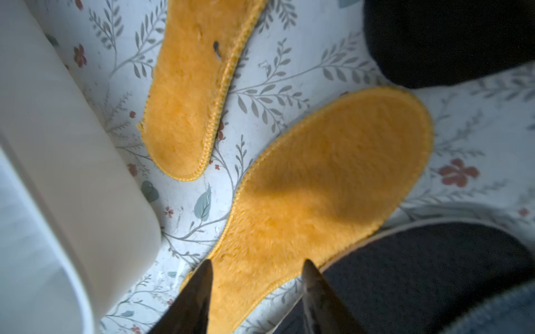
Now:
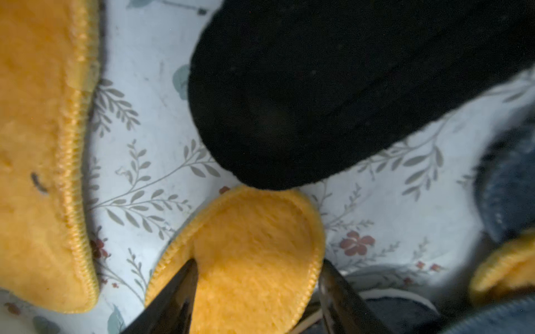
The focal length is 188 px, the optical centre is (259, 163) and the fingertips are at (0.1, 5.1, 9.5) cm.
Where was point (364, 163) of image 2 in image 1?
[493, 89]
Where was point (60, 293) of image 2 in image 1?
[181, 156]
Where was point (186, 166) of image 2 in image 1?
[320, 67]
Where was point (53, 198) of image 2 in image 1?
[221, 65]
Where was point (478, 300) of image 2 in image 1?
out of view
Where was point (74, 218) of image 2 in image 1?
[222, 89]
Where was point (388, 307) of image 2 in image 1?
[477, 240]
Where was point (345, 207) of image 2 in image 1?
[458, 132]
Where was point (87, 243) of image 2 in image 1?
[219, 116]
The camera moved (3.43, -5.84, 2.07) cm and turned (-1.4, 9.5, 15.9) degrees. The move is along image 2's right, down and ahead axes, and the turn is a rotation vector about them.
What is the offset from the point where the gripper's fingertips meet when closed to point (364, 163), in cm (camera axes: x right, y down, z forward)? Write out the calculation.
Match in image 1: (493, 89)
Lens distortion: small
Without the rotation = (493, 89) rotated by (1.4, -9.5, -15.9) degrees = (405, 47)
Parallax in y = 47 - 163 = -116 px
Pixels from centre = 47 - 163 = -116 px
Depth = (focal length × move down - pixels from centre × move ahead) / parallax = (188 × (-5.84) - (-116) × 2.07) / (-116) = (-1097.92 - (-240.12)) / (-116) = -857.8 / (-116) = 7.4 cm
Right of the camera = (x - centre x) × depth / focal length = (364 - 259) × 7.4 / 188 = 4.1 cm
Down from the camera = (y - centre y) × depth / focal length = (163 - 163) × 7.4 / 188 = 0.0 cm
Offset = (right, down, depth) - fingertips = (4.1, 0.0, 7.4) - (0.1, 5.1, 9.5) = (4.0, -5.1, -2.1) cm
Between the fingers? no
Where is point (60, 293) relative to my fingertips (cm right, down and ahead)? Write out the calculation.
Match in image 1: (181, 156)
Lens distortion: small
Without the rotation = (181, 156) rotated by (1.4, -9.5, -15.9) degrees = (142, 179)
Parallax in y = 179 - 293 = -114 px
Pixels from centre = 179 - 163 = 16 px
Depth = (focal length × move down - pixels from centre × move ahead) / parallax = (188 × (-5.84) - 16 × 2.07) / (-114) = (-1097.92 - 33.12) / (-114) = -1131.04 / (-114) = 9.9 cm
Right of the camera ≈ -10.5 cm
Down from the camera ≈ 6.4 cm
Offset = (right, down, depth) - fingertips = (-10.5, 6.4, 9.9) - (0.1, 5.1, 9.5) = (-10.6, 1.3, 0.4) cm
Between the fingers? no
